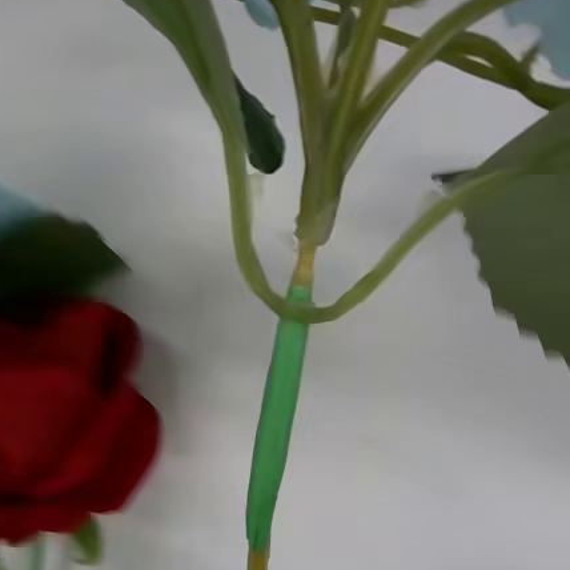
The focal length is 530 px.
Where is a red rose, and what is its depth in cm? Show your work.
Position in the image: (13, 432)
Edges: (29, 324), (50, 531)
Size in pixels = sqrt((50 - 29)^2 + (531 - 324)^2) = 208 px
Physical size: about 6.2 cm
Distance from the camera = focal length * physical size / size in pixels = 530 * 6.2 / 208 = 15.8 cm
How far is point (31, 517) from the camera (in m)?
0.151
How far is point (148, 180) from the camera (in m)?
0.213
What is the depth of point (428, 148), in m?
0.199
